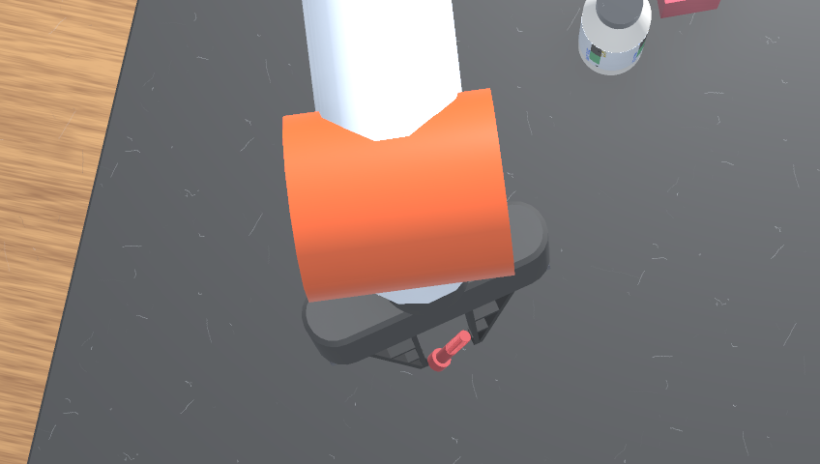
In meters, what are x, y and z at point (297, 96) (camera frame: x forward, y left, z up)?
(1.362, 0.079, 0.095)

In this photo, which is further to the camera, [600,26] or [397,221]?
[600,26]

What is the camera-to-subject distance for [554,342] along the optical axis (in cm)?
132.8

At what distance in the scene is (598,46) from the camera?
1286 millimetres

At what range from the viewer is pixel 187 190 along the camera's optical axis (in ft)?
4.448

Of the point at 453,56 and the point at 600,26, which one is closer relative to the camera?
the point at 453,56

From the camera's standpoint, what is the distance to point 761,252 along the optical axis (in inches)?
52.39

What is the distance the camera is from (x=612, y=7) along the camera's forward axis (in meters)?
1.245

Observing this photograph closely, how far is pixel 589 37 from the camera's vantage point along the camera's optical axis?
1.282 m

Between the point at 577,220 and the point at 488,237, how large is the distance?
527 mm

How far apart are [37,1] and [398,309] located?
4.683 feet

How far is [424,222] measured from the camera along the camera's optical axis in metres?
0.816

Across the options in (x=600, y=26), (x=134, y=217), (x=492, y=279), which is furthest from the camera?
(x=134, y=217)

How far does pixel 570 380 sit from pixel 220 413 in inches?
9.46

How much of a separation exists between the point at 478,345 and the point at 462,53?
20.5 cm

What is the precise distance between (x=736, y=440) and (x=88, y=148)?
115.2 centimetres

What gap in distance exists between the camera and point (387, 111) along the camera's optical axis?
0.820 meters

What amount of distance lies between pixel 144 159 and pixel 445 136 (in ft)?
1.896

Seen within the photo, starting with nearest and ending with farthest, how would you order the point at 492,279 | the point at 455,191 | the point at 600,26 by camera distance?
the point at 455,191 < the point at 492,279 < the point at 600,26

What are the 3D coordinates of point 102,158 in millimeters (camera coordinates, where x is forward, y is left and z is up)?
(1362, 216, 52)

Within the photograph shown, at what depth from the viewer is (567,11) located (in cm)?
136.1

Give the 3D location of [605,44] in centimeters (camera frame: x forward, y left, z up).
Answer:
(127.5, -12.9, 12.3)
